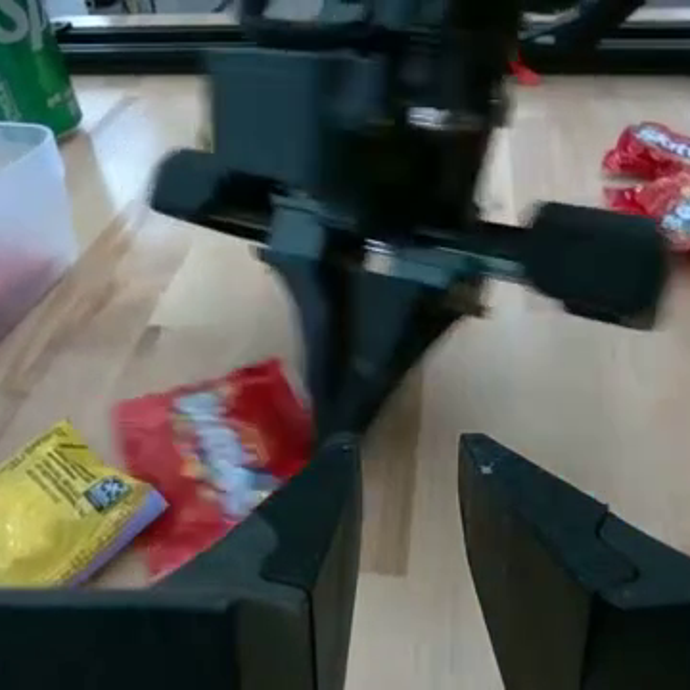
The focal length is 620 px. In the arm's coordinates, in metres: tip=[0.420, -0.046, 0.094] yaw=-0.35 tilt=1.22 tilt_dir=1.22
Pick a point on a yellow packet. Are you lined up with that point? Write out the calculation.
Yellow packet: at (14, 518)
Going straight down, the gripper lands at: (398, 686)
Error right in the image ≈ -0.119 m
Error up in the image ≈ 0.044 m
Image right, in the arm's axes = (cos(yaw), sin(yaw)) = (cos(-0.35), sin(-0.35)) = (0.939, -0.343)
Image up, in the arm's axes = (-sin(yaw), cos(yaw)) = (0.343, 0.939)
Move = error right × image right + error up × image up = -0.119 × (0.939, -0.343) + 0.044 × (0.343, 0.939) = (-0.097, 0.082) m
Target = tip + move = (0.420, -0.046) + (-0.097, 0.082) = (0.323, 0.036) m
Length of the move = √((-0.097)² + 0.082²) = 0.127 m
Lined up (within 0.02 m)? 0.127 ≥ 0.02, so no
